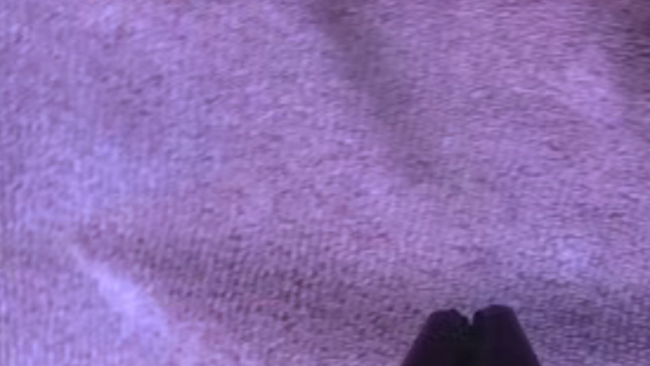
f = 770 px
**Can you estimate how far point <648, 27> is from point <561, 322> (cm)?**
~6.5 centimetres

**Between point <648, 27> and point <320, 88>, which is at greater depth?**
Point <320, 88>

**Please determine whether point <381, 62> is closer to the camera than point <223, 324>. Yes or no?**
Yes

